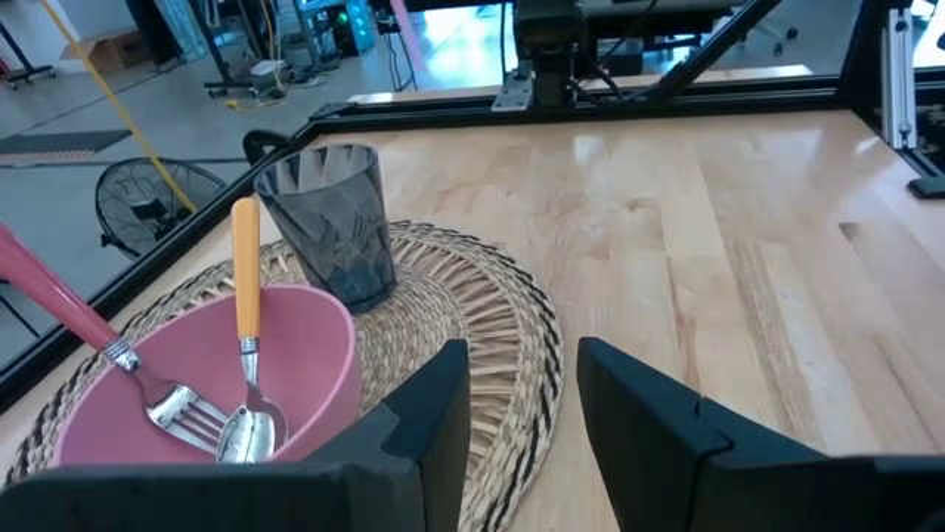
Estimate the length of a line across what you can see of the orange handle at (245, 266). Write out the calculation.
True span ≈ 9.1 cm
Edge pixels: (245, 198), (245, 336)
Span in the image = 336 − 198 = 138 px
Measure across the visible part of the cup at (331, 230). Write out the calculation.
True span ≈ 7.2 cm
Edge pixels: (285, 237), (386, 223)
Span in the image = √((386 − 285)² + (237 − 223)²) = 102 px
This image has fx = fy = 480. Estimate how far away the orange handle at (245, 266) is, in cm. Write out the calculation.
Distance from the camera = focal length × true span / span in the image = 480 × 9.1 / 138 = 31.7 cm
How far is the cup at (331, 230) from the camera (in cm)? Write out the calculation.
Distance from the camera = focal length × true span / span in the image = 480 × 7.2 / 102 = 33.9 cm
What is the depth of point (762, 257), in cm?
38.4
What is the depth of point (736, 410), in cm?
28.2
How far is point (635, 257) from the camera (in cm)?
40.6
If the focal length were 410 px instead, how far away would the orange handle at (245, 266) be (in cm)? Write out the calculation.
Distance from the camera = focal length × true span / span in the image = 410 × 9.1 / 138 = 27.0 cm
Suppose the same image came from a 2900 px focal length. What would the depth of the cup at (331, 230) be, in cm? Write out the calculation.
Distance from the camera = focal length × true span / span in the image = 2900 × 7.2 / 102 = 204.7 cm
